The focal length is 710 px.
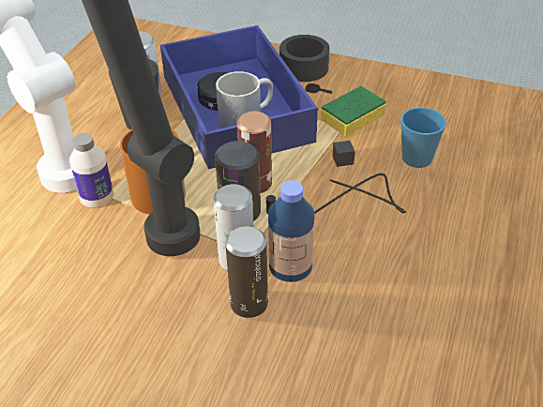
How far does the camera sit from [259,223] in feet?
3.646

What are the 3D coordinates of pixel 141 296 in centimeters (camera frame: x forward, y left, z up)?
(101.2, 18.6, -13.3)

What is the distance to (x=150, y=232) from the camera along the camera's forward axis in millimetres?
1052

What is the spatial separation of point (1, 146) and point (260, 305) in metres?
0.602

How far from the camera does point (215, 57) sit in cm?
141.5

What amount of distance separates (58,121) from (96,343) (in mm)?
359

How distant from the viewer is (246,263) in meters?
0.900

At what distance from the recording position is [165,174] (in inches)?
37.38

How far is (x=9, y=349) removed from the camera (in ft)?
3.113

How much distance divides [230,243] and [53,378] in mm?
289

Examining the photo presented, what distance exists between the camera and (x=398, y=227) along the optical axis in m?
1.106

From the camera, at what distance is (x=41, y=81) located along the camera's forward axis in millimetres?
1036

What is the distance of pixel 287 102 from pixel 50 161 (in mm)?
449

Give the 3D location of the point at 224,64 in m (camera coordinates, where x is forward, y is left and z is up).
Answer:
(1.433, 0.095, 0.282)

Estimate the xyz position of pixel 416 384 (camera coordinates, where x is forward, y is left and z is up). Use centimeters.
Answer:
(90.5, -18.5, -23.0)

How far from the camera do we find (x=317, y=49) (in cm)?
143.4
